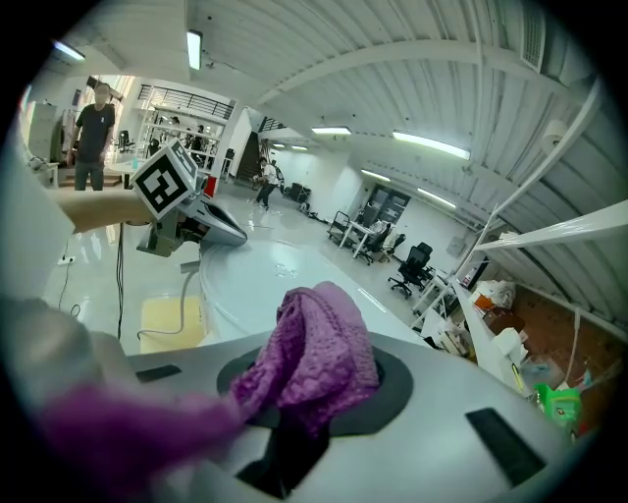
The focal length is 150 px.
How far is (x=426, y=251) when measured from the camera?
2948 millimetres

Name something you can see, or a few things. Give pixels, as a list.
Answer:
- cloth [319,353]

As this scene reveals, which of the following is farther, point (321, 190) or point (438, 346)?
point (321, 190)

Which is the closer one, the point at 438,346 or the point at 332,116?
the point at 438,346

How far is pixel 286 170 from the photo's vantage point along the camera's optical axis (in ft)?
19.486

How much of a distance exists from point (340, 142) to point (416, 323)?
5.199 meters

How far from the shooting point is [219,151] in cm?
299.9

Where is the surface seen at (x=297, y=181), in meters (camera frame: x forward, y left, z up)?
(5.832, 0.855, 3.017)

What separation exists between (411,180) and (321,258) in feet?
17.363

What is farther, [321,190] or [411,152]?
[321,190]

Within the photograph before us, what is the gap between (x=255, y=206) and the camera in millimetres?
3945

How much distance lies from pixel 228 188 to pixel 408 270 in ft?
18.216

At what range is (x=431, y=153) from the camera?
7.428 ft

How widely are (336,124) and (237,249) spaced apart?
433.7 cm

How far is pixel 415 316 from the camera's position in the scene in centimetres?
233.8

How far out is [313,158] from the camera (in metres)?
5.315

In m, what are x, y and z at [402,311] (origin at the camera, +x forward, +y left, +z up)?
(2.355, -1.525, -1.063)

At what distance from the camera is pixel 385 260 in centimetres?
472.9
